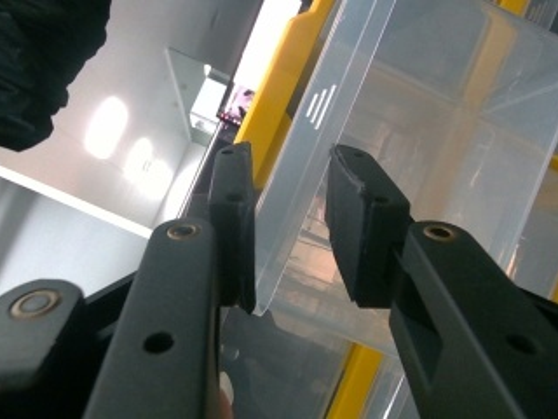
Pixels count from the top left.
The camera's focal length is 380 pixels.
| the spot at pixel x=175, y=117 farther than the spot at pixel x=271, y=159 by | 2.8 m |
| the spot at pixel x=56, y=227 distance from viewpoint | 1.5 m |
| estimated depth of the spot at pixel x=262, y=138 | 0.2 m |
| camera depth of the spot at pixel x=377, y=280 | 0.1 m |
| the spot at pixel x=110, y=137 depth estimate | 2.7 m |
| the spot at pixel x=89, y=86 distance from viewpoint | 2.6 m |
